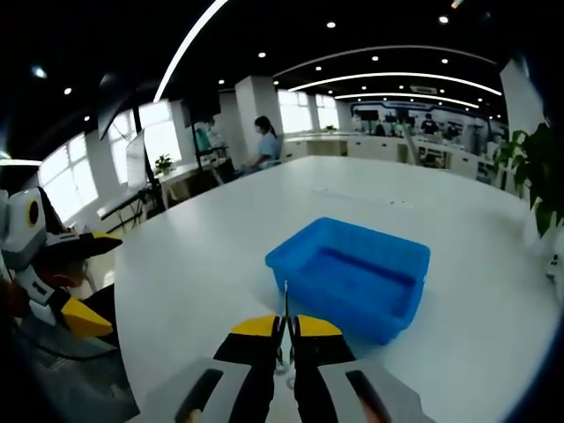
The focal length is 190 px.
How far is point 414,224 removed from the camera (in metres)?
0.31

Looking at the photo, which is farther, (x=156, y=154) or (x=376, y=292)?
(x=156, y=154)

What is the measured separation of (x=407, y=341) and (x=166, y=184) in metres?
2.19

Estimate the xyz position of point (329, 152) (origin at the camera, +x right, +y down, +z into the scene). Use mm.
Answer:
(856, -1379, 3331)

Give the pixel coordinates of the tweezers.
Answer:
(285, 307)

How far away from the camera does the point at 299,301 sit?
20.9 centimetres

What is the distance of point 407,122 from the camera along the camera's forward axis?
3652mm

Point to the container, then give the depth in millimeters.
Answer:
(352, 274), 231 millimeters

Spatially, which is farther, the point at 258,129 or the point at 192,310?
the point at 258,129

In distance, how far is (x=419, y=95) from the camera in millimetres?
3180

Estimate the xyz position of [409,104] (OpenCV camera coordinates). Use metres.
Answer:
(3.347, -3.226, 3.367)

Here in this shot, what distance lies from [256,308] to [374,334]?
0.14m

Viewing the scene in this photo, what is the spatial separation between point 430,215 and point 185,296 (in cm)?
50.7

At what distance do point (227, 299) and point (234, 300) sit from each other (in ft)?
0.04

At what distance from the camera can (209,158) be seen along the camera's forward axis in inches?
83.24

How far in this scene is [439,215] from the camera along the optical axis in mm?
322

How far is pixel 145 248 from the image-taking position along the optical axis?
0.39 metres

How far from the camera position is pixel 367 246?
9.26 inches

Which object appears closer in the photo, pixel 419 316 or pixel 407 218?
pixel 419 316
